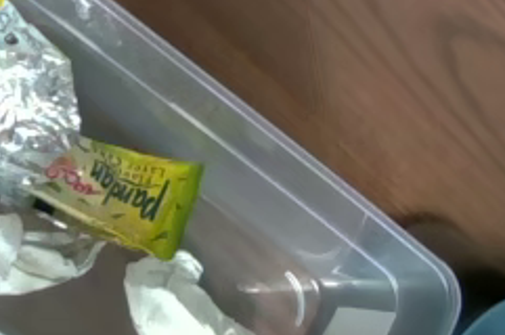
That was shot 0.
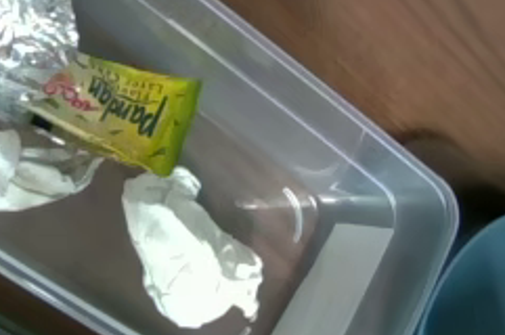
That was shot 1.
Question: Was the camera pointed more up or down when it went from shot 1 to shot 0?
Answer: Up

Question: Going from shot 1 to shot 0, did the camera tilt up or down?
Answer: Up

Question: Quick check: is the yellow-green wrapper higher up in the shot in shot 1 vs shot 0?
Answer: Yes

